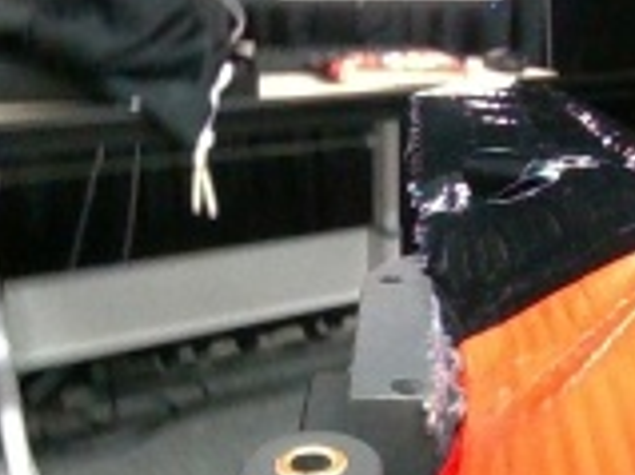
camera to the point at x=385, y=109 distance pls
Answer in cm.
Roughly 112.2 centimeters.

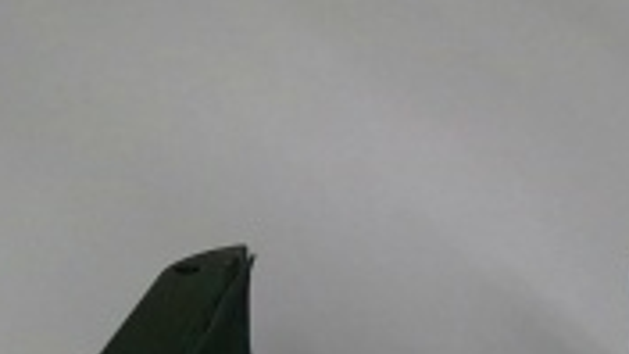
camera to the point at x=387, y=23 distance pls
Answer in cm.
Roughly 21.6 centimeters.

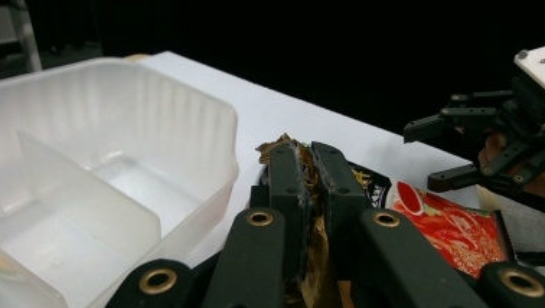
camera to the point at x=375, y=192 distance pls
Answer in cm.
Roughly 28.9 centimeters.

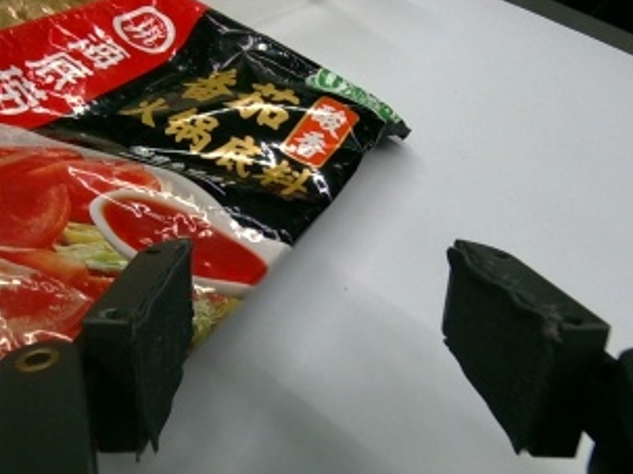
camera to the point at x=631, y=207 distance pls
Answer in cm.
Roughly 24.7 centimeters.

